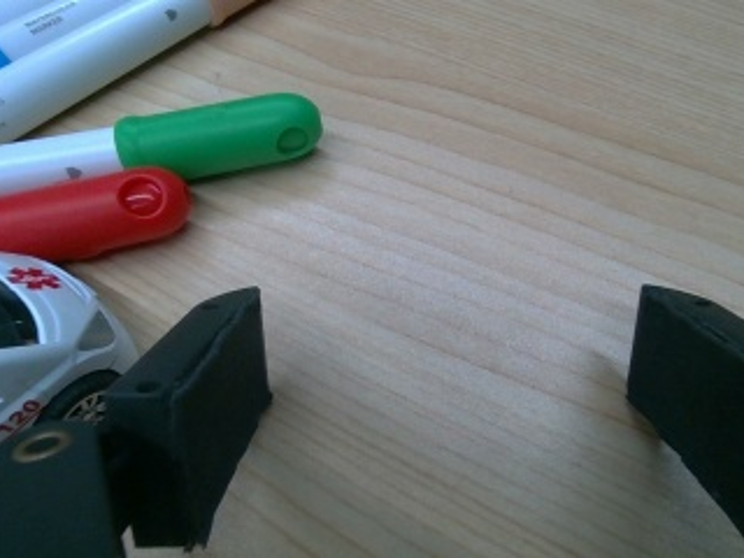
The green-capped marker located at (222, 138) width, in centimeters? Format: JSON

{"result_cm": 1.5}

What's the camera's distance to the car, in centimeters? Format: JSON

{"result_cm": 8.4}

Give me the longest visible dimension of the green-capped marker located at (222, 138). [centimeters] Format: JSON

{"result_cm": 4.7}

